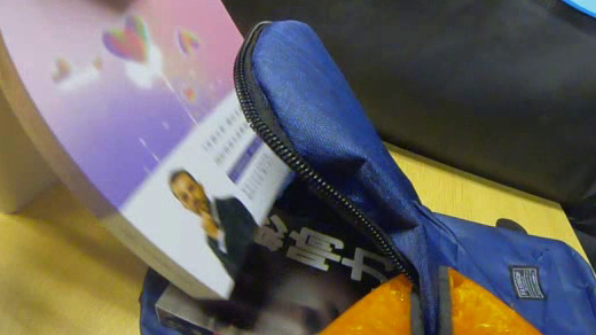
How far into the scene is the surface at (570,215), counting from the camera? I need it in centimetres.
It's about 53.9 cm away.
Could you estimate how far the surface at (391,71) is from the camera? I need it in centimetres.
I'd estimate 49.5 cm.
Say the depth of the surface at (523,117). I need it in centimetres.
Approximately 46.2 cm.
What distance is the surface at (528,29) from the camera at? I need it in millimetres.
382 mm from the camera.
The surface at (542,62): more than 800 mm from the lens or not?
no
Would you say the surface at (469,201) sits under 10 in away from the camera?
no
